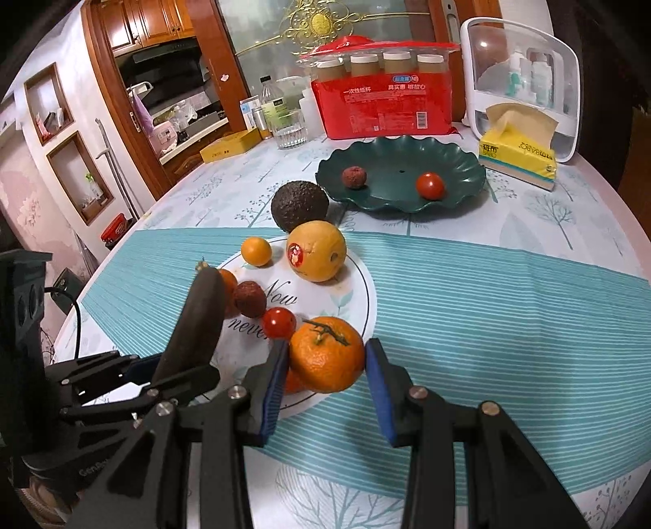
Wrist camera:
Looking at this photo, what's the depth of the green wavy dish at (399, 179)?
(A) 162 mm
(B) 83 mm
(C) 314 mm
(C) 314 mm
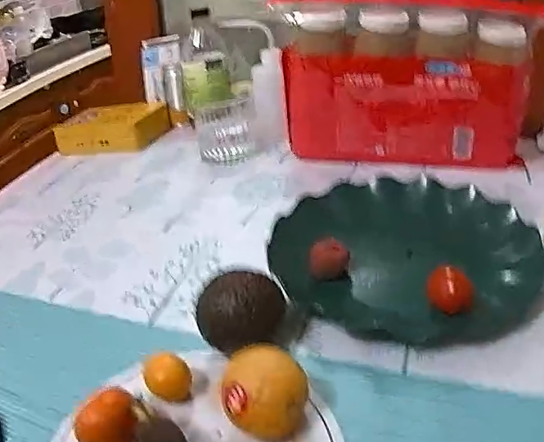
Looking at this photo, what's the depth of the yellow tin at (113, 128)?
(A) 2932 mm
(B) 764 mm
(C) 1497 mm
(B) 764 mm
